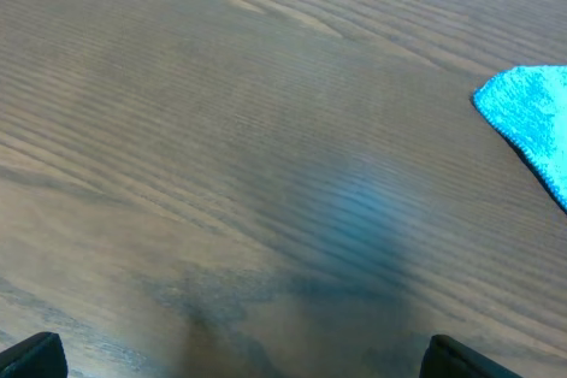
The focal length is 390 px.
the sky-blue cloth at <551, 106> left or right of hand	right
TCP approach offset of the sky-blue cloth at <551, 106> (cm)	20
